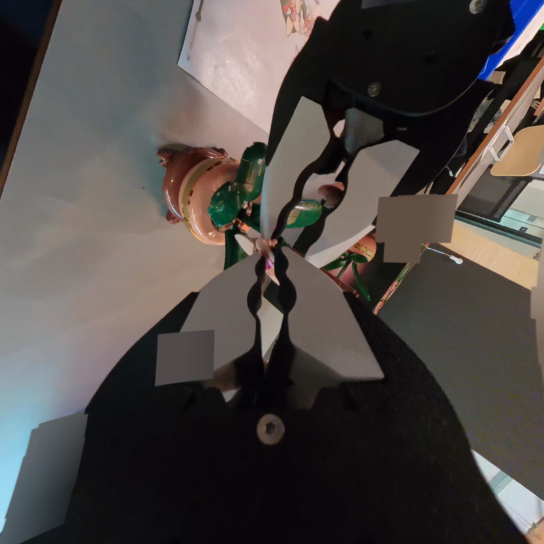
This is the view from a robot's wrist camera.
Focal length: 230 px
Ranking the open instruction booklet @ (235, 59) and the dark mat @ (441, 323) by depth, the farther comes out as the dark mat.
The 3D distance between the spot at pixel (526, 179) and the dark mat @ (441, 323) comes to 2.834 m.
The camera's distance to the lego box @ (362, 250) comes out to 0.388 m.
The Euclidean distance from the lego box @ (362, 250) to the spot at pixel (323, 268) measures 0.071 m.
